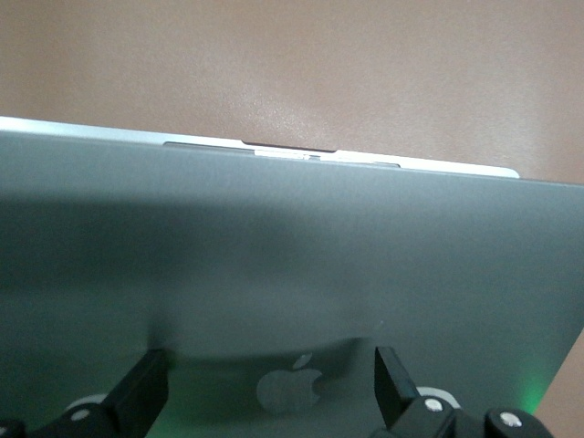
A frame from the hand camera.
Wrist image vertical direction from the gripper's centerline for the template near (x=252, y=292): not in the image
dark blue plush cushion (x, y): no dark blue plush cushion in this image
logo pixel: (x=270, y=391)
